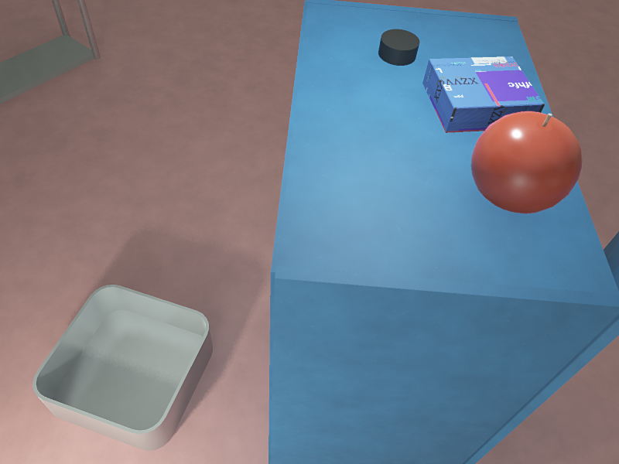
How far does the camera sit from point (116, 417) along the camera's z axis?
92.2 cm

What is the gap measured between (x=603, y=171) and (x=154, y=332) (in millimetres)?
1230

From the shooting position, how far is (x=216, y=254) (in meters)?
1.163

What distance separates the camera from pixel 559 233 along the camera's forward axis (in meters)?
0.403

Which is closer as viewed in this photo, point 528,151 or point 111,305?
point 528,151

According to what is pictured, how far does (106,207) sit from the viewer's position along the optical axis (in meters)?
1.226

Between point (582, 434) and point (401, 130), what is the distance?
797 millimetres

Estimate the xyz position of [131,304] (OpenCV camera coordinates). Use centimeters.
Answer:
(-35.2, 14.3, 102.7)

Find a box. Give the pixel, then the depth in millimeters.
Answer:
[477, 91], 464 millimeters

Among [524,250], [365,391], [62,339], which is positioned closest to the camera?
[524,250]

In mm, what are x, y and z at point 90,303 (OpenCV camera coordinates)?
(-409, 134, 975)

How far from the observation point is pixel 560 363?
435 millimetres

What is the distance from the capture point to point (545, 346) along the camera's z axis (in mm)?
414

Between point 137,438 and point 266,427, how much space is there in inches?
8.70

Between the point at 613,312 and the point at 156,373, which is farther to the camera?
the point at 156,373

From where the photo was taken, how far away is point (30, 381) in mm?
956

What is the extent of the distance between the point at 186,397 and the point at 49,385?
0.240 meters

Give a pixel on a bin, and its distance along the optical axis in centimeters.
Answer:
(126, 366), 98.2 centimeters

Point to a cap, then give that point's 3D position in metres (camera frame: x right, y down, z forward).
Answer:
(398, 47), at (0.089, -0.185, 0.521)

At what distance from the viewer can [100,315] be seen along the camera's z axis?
102.2cm
